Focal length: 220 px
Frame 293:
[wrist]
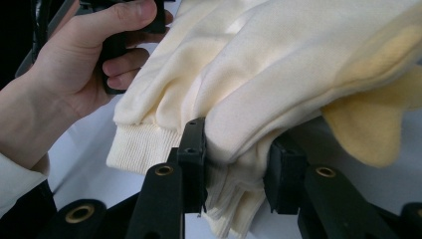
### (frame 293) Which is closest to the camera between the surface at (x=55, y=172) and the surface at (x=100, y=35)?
the surface at (x=100, y=35)

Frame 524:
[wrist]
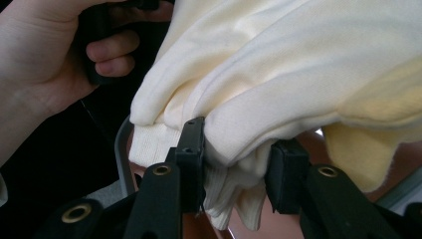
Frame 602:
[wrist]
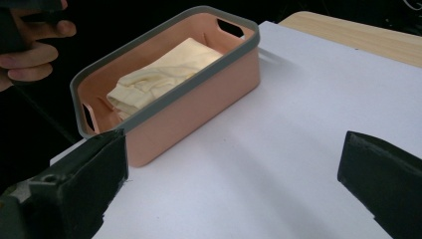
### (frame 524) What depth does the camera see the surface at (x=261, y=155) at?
8.7 centimetres

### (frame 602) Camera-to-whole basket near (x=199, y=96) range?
28.4 centimetres

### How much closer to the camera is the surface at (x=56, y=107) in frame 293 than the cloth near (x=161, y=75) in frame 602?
13.7 centimetres

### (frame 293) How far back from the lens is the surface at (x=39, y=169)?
22.4 centimetres

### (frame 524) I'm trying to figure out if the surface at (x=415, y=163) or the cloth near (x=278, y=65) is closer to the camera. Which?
the cloth near (x=278, y=65)

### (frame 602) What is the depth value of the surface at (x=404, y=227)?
6.4 centimetres

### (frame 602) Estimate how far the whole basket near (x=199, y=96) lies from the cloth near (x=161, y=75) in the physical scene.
8.9 centimetres

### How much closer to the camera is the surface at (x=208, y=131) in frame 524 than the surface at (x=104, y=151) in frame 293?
17.9 centimetres

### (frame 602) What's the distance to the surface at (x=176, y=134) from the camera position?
30.4 centimetres

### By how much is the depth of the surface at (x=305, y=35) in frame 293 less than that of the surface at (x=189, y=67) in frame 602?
29.7 centimetres

